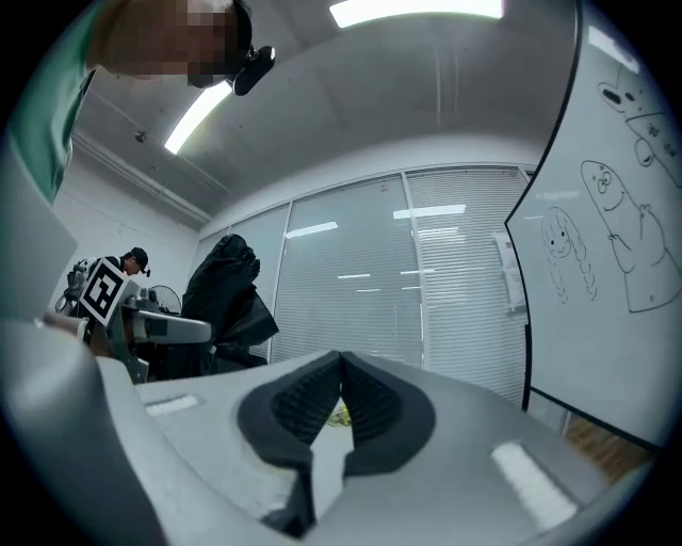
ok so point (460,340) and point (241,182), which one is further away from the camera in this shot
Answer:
point (241,182)
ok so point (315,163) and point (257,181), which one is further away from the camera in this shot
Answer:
point (257,181)
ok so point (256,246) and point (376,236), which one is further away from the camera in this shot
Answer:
point (256,246)
